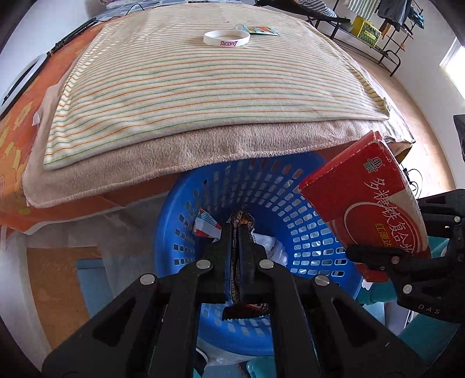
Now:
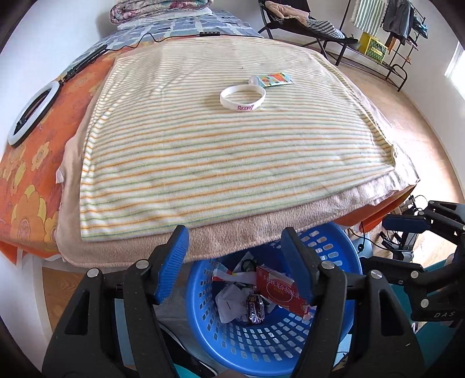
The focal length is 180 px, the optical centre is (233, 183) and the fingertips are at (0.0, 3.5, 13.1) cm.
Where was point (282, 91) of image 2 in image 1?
[267, 39]
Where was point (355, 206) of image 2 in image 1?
[352, 138]
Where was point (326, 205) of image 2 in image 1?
[319, 129]
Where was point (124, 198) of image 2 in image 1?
[93, 119]
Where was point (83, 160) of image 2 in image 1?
[61, 97]
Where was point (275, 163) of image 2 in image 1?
[259, 85]
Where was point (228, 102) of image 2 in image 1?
[211, 38]
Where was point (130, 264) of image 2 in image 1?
[89, 193]
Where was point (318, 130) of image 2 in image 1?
[305, 68]
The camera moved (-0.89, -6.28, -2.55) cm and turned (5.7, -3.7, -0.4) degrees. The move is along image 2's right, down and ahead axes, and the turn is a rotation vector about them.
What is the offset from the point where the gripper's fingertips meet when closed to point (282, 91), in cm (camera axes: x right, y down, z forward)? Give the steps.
Match in image 1: (267, 39)
Lens distortion: too large to triangulate
Depth ~ 26.9 cm
Right of the camera ~ 8.2 cm
Down from the camera ~ -15.6 cm
From the fingertips = (right, down, depth) - fingertips = (8.2, -15.6, 26.9) - (0.0, 3.5, 13.1) = (8.2, -19.1, 13.8) cm
Would closing now pinch that exact spot? no
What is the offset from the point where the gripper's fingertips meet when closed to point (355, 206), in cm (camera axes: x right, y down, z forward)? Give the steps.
Match in image 1: (352, 138)
Lens distortion: too large to triangulate
Depth ~ 18.6 cm
Right of the camera ~ 15.3 cm
Down from the camera ~ 2.8 cm
From the fingertips = (right, down, depth) - fingertips = (15.3, 2.8, 18.6) - (0.0, 3.5, 13.1) = (15.3, -0.7, 5.5) cm
Would closing now pinch that exact spot? no
